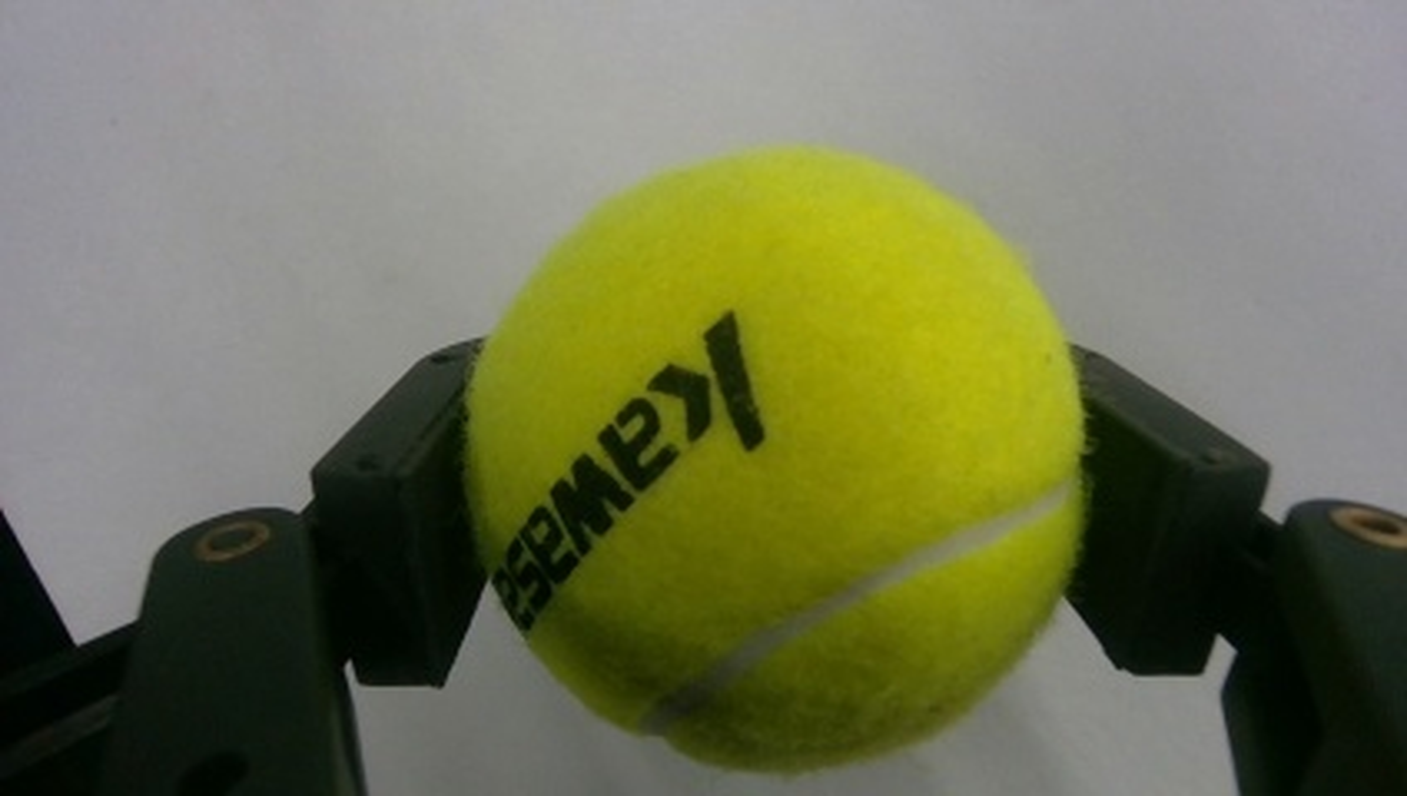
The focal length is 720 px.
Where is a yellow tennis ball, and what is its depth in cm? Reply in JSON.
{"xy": [778, 429], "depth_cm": 6.2}
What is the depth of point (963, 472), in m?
0.06
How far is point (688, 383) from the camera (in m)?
0.06
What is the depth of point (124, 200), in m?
0.17
